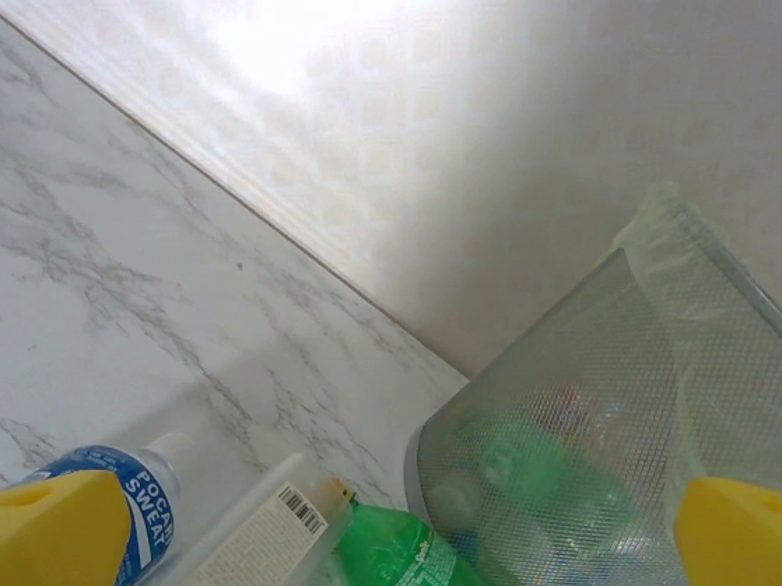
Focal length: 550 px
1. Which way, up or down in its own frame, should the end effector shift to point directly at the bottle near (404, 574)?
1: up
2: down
2
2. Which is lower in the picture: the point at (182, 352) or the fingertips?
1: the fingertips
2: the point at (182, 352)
1
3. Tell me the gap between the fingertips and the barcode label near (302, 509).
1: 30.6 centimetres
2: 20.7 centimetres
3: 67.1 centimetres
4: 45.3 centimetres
2
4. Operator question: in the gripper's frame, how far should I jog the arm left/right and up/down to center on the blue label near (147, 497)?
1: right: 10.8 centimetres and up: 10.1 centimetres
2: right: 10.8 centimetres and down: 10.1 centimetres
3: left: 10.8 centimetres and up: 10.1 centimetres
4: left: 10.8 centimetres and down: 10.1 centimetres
4
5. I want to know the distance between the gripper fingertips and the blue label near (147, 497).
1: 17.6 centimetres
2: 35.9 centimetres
1
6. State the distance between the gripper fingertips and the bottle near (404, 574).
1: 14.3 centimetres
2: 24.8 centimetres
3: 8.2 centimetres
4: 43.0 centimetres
2
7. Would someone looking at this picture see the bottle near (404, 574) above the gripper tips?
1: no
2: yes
1
